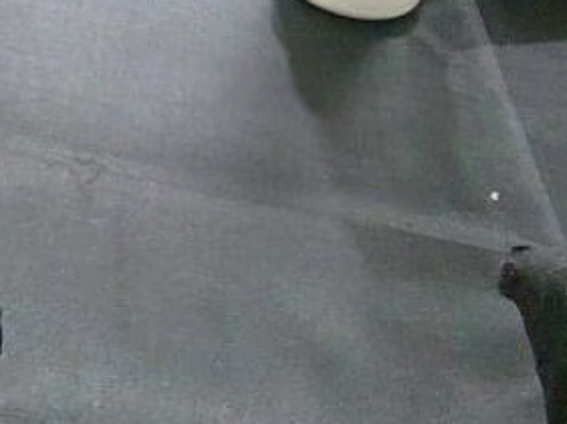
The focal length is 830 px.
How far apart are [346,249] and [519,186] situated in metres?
0.072

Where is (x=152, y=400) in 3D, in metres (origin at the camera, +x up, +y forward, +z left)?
(-0.040, 0.172, 0.028)

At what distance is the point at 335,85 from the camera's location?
26.7 cm

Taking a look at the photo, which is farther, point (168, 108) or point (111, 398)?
point (168, 108)

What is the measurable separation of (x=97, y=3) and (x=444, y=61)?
0.123 meters

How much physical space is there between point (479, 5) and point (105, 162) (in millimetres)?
184

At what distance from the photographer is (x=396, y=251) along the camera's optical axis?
22.5 centimetres

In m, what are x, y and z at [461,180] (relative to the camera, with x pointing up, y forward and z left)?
(0.009, 0.254, -0.053)

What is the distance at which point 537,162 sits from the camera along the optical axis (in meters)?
0.272

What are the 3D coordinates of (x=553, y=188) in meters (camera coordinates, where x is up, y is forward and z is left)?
(0.007, 0.265, -0.083)

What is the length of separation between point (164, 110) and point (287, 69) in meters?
0.050

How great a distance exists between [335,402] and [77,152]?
9.2cm

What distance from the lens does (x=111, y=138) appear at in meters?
0.220

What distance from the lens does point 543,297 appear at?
9.7cm

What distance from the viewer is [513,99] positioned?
11.53 inches

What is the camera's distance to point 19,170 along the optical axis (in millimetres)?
202

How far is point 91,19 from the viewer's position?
0.253 meters

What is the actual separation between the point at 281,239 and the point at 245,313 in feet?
0.090

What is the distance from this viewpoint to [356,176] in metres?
0.240
